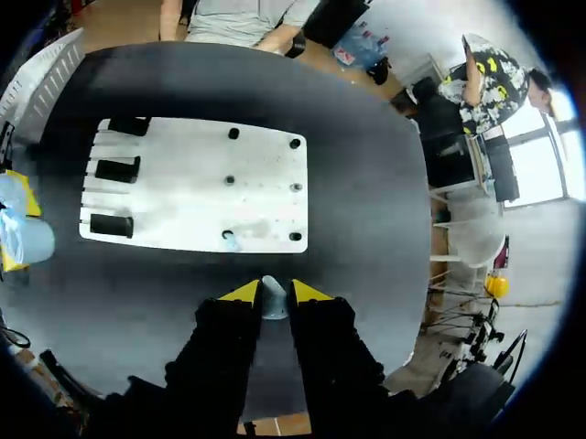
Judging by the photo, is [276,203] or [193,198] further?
[276,203]

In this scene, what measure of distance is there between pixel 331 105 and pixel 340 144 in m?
0.08

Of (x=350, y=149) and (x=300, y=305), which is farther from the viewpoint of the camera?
(x=350, y=149)

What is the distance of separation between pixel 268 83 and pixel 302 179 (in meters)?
0.17

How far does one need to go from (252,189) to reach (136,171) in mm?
133

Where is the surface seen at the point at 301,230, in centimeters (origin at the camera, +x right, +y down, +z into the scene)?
(2.4, 2.1, 24.4)

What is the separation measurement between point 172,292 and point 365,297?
0.29 metres

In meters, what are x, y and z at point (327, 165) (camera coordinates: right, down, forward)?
(0.066, -0.071, 0.275)

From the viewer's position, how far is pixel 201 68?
21.8 cm

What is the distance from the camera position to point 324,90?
29.6cm

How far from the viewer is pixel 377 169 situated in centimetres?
31.8

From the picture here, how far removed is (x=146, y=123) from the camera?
0.16 metres

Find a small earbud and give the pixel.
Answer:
(272,305)

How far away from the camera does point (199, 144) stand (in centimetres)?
20.6

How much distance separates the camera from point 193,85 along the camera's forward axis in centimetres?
21.2

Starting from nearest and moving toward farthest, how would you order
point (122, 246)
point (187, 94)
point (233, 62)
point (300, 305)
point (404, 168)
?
point (300, 305) → point (122, 246) → point (187, 94) → point (233, 62) → point (404, 168)

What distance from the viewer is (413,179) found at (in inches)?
14.50

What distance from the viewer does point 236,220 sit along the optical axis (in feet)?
0.71
